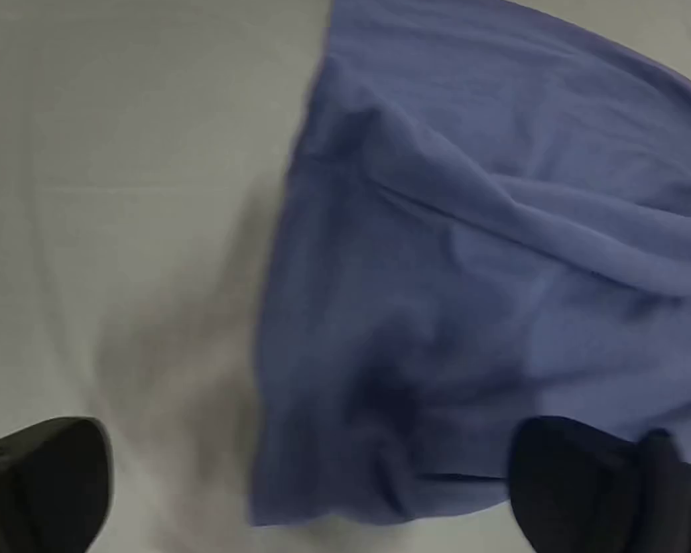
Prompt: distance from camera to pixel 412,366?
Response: Approximately 13.6 cm.

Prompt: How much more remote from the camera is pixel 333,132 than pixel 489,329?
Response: Approximately 2.9 cm.

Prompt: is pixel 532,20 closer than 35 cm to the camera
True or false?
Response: True.

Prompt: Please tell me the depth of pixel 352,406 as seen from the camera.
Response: Approximately 13.3 cm.

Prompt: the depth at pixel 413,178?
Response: Approximately 16.2 cm.

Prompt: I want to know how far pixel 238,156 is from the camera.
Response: Approximately 16.2 cm.

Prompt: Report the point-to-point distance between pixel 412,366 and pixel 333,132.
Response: Approximately 11.1 cm.

